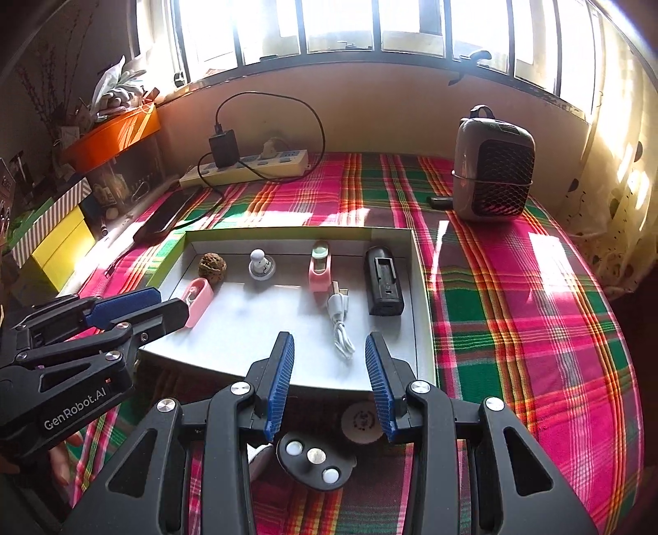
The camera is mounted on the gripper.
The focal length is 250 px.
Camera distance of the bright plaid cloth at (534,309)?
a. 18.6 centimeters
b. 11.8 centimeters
a
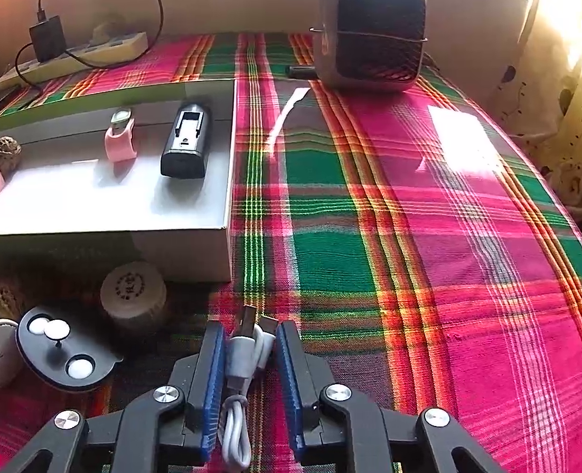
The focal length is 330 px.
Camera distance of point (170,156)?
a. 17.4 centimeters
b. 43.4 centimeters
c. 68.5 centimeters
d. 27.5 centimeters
a
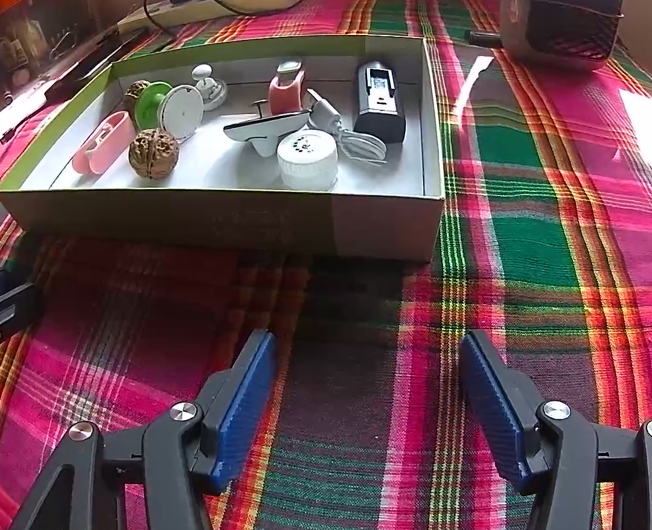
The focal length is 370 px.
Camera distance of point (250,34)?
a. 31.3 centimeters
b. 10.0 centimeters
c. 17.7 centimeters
a
